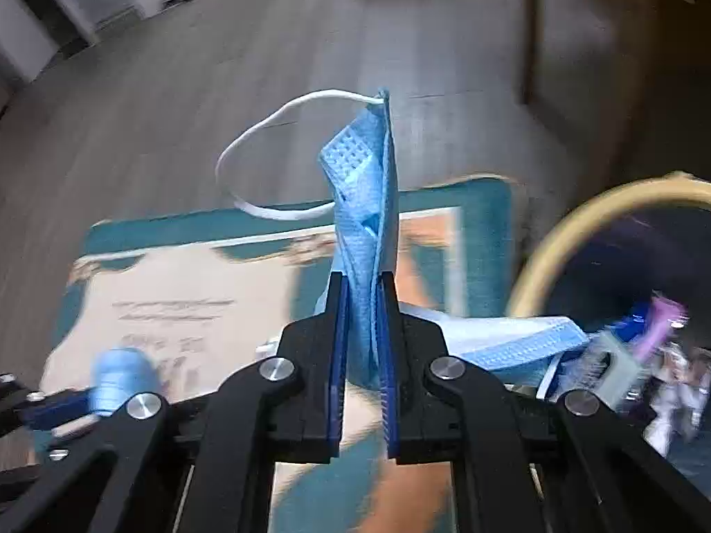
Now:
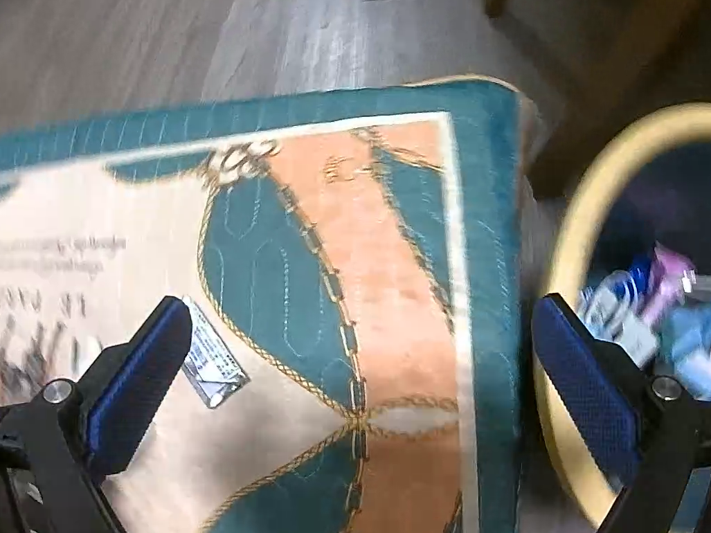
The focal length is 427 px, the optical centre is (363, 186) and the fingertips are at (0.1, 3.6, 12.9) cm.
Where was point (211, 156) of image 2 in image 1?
[292, 242]
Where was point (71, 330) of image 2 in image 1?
[188, 362]
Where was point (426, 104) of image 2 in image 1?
[440, 202]
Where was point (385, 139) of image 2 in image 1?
[411, 229]
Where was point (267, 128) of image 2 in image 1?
[333, 223]
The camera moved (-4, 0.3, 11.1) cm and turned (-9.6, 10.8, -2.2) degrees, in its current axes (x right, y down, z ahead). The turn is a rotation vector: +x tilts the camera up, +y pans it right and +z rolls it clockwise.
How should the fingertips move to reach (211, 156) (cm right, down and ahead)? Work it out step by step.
In image 1: (292, 242)
Lens distortion: too large to triangulate
Depth by eye: about 25.8 cm
Right of the camera: about -9.6 cm
Down from the camera: about -1.9 cm
Offset = (right, down, depth) - fingertips = (-9.6, -1.9, 25.8) - (0.1, 3.6, 12.9) = (-9.7, -5.5, 12.9) cm
Between the fingers? no
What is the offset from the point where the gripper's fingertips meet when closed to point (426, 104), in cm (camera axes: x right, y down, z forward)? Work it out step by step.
In image 1: (440, 202)
Lens distortion: small
Without the rotation = (440, 202) rotated by (9.6, -10.8, 2.2) degrees = (360, 132)
Disparity in x = 360 - 426 = -66 px
Pixels from centre = 360 - 363 = -3 px
Depth = (focal length * move right - pixels from centre * move ahead) / disparity = (427 * (-4) - (-3) * 11.1) / (-66) = (-1708 - (-33.3)) / (-66) = -1674.7 / (-66) = 25.4 cm
Right of the camera = (x - centre x) * depth / focal length = (426 - 363) * 25.4 / 427 = 3.7 cm
Down from the camera = (y - centre y) * depth / focal length = (104 - 186) * 25.4 / 427 = -4.9 cm
Offset = (right, down, depth) - fingertips = (3.7, -4.9, 25.4) - (0.1, 3.6, 12.9) = (3.6, -8.5, 12.5) cm
Between the fingers? no
